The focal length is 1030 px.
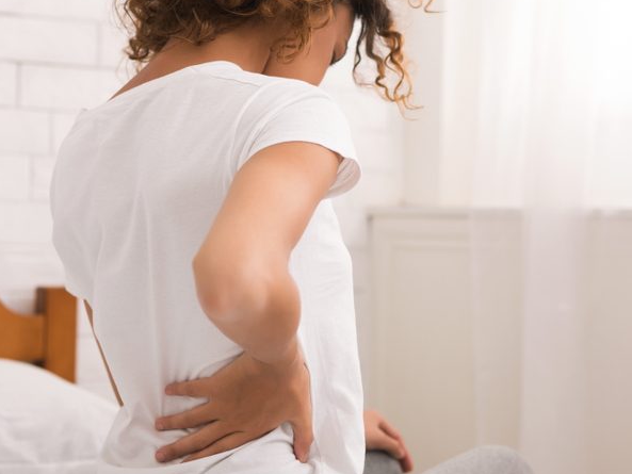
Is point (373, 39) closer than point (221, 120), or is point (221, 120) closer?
point (221, 120)

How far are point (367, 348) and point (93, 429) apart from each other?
1.16 m

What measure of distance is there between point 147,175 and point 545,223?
126 cm

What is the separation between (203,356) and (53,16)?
144 centimetres

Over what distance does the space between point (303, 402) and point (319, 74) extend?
361mm

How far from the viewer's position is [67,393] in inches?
69.1

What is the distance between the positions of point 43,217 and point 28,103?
237 millimetres

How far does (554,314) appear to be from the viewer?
199cm

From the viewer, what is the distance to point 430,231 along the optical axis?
250 cm

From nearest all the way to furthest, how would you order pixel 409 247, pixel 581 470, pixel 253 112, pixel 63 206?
pixel 253 112
pixel 63 206
pixel 581 470
pixel 409 247

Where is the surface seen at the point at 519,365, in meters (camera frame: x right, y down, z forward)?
(0.42, 0.27, 2.12)

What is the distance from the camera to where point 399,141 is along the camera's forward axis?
2727mm

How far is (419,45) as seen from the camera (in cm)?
264

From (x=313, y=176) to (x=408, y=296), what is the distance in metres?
1.80

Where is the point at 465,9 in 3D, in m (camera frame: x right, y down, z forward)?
(0.37, -0.57, 2.56)

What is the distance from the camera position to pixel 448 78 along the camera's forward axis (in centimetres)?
258

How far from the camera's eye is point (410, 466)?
4.90 feet

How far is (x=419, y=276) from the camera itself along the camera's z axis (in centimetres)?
253

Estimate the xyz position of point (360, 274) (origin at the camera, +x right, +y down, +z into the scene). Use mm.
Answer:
(117, 97, 2676)

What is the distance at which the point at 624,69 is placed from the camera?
6.54 feet

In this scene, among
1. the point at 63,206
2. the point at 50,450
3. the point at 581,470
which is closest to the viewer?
the point at 63,206

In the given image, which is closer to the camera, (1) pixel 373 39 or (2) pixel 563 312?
(1) pixel 373 39

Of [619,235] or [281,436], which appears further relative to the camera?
[619,235]
